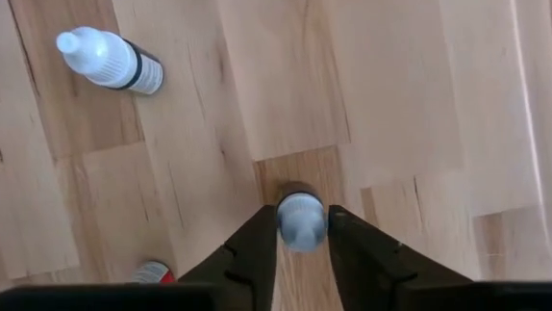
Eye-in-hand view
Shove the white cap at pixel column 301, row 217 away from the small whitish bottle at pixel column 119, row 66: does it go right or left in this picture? Right
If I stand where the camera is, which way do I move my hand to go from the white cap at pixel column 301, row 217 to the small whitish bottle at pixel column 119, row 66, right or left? Left
